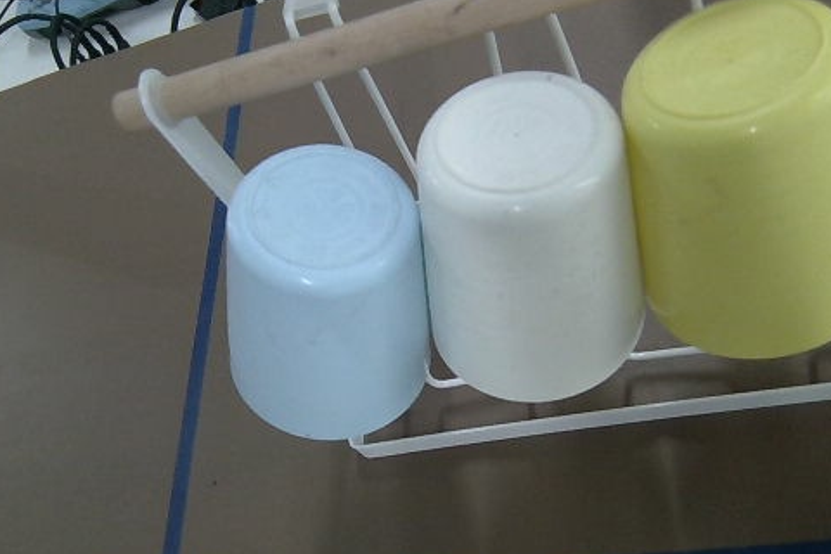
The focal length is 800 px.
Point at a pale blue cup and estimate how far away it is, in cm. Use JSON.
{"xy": [326, 258], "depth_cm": 22.6}
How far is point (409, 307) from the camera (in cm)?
24.6
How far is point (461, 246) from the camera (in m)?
0.221
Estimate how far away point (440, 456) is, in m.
0.365
